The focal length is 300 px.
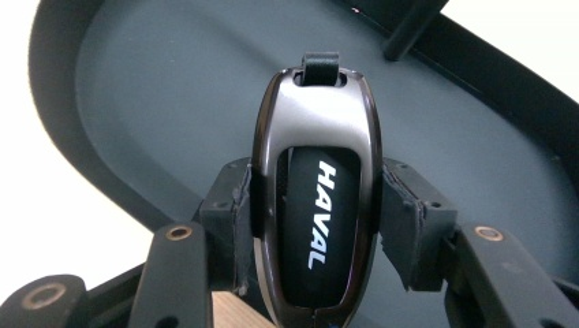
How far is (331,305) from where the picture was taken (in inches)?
3.51

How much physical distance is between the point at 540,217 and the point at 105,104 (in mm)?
237

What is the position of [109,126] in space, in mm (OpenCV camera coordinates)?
(-95, -20, 157)

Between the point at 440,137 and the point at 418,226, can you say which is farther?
the point at 440,137

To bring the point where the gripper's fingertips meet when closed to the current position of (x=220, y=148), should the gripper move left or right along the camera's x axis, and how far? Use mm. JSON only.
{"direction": "left", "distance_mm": 45}

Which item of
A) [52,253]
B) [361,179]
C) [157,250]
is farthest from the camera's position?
[52,253]

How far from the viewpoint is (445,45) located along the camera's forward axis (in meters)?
0.151

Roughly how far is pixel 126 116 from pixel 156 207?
51mm

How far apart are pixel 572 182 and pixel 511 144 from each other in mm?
37

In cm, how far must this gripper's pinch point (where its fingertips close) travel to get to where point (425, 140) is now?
8.1

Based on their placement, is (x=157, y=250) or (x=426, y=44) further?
(x=426, y=44)

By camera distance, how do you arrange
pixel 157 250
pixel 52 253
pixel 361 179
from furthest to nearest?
1. pixel 52 253
2. pixel 361 179
3. pixel 157 250

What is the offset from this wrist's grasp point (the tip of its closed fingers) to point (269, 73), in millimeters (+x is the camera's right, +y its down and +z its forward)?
(-19, -56, 50)

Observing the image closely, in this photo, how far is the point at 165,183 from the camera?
153mm

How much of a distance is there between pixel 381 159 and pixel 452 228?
0.028 meters

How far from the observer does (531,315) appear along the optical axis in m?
0.046

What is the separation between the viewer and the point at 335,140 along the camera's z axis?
0.277ft

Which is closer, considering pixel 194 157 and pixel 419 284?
pixel 419 284

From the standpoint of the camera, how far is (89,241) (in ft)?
0.488

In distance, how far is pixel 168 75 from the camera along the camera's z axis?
161 millimetres

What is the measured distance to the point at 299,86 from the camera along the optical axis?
0.087 metres

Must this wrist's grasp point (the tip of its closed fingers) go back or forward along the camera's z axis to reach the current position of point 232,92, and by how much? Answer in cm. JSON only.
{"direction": "forward", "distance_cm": 4.8}

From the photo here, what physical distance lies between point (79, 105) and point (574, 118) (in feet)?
0.811

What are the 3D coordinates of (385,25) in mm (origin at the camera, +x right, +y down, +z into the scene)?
(53, -76, 163)

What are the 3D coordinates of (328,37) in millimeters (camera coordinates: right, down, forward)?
(22, -70, 165)

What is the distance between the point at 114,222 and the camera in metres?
0.150

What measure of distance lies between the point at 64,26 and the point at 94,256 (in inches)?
4.64
